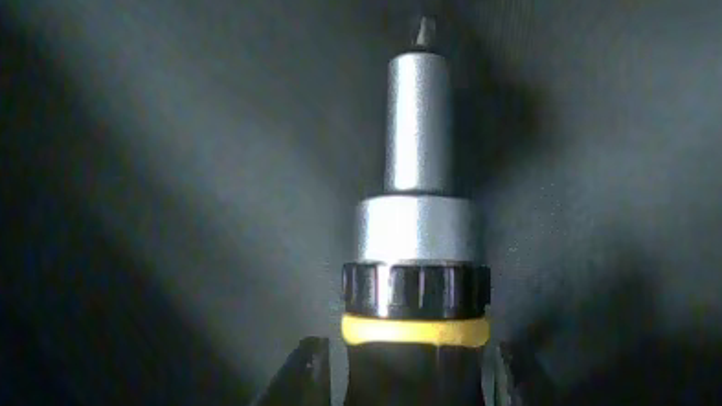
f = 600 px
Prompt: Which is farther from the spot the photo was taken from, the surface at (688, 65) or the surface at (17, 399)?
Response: surface at (17, 399)

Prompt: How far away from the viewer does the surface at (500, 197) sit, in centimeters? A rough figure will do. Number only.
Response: 12

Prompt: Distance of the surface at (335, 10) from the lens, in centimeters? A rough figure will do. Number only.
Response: 12

